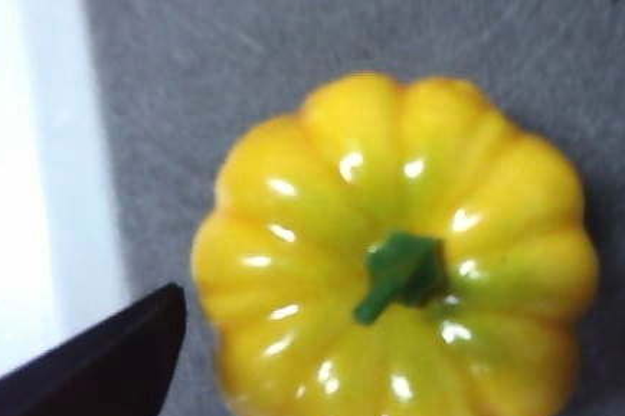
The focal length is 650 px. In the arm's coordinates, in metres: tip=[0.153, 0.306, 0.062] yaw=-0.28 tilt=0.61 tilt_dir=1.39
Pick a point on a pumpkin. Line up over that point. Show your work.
Pumpkin: pixel (395, 272)
Spot straight below the gripper: (414, 303)
Error right in the picture: about -0.002 m
Error up in the picture: about 0.005 m
Picture right, in the arm's axes = (cos(yaw), sin(yaw)) = (cos(-0.28), sin(-0.28)) = (0.961, -0.276)
Picture up, in the arm's axes = (-sin(yaw), cos(yaw)) = (0.276, 0.961)
Move = error right * picture right + error up * picture up = -0.002 * (0.961, -0.276) + 0.005 * (0.276, 0.961) = (-0.001, 0.005) m
Goal = tip + move = (0.153, 0.306) + (-0.001, 0.005) = (0.152, 0.311) m
Length of the move = sqrt((-0.001)^2 + 0.005^2) = 0.005 m
Lined up before moving (within 0.02 m)? 0.005 < 0.02, so yes
